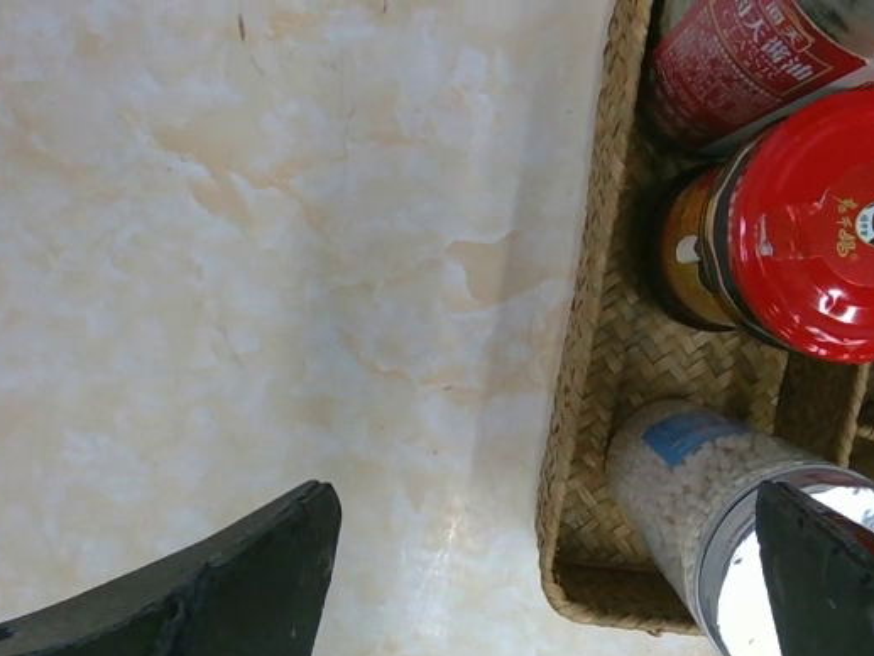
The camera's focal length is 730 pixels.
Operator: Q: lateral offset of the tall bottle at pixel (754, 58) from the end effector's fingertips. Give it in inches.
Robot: 2.1 in right
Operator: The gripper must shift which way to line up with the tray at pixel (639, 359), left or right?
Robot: right
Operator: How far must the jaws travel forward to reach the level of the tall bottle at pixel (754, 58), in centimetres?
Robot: 10.2 cm
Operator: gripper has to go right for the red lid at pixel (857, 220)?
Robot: yes
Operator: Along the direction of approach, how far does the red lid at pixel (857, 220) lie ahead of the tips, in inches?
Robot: 2.6 in
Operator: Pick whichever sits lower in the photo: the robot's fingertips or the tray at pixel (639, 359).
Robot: the robot's fingertips
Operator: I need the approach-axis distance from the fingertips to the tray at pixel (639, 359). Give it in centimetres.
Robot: 14.0 cm
